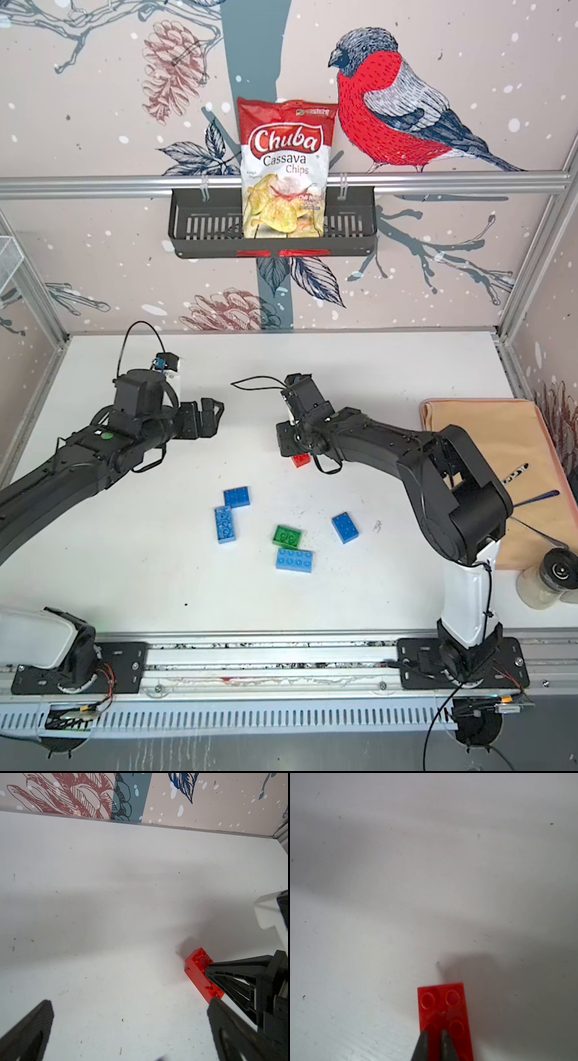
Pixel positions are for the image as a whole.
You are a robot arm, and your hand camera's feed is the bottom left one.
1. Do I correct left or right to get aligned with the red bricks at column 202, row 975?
right
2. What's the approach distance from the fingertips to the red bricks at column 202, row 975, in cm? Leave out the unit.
12
